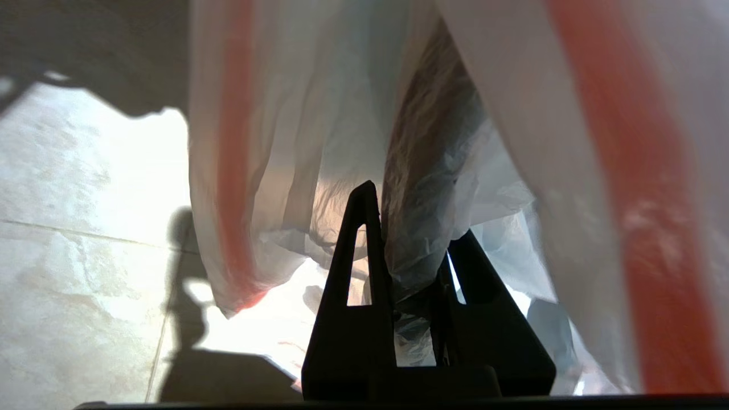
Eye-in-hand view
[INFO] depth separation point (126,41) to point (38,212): 4.7cm
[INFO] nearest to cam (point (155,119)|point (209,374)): Point (155,119)
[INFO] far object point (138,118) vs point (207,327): Point (207,327)
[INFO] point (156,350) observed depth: 44.6cm
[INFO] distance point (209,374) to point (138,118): 34.3cm
